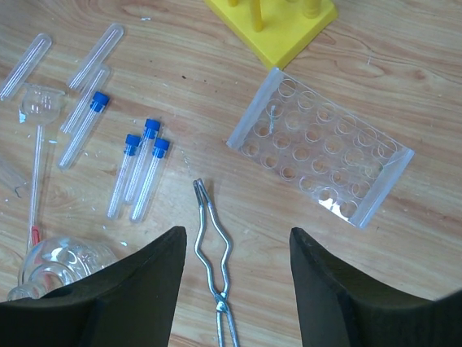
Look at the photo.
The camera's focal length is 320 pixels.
the yellow holed tube rack at x=277, y=28 fingertip range (m)	0.21
